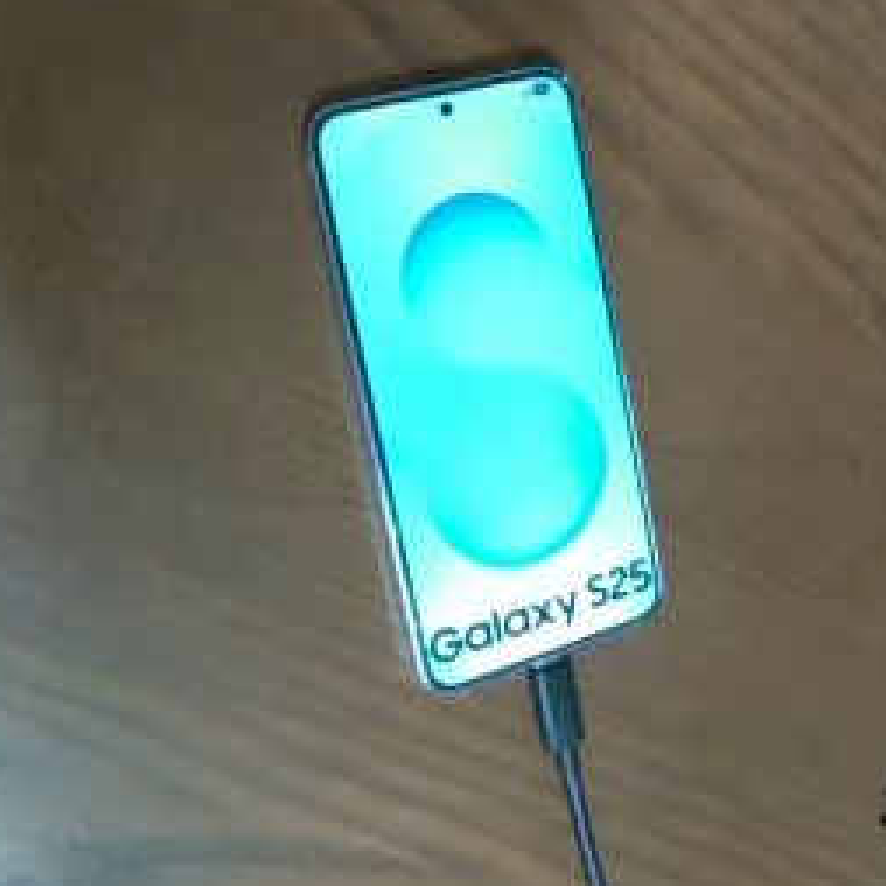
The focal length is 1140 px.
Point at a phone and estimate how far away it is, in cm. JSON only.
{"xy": [450, 159], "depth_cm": 27.2}
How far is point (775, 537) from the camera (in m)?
0.326
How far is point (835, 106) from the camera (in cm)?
32.5
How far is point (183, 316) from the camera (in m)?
0.258
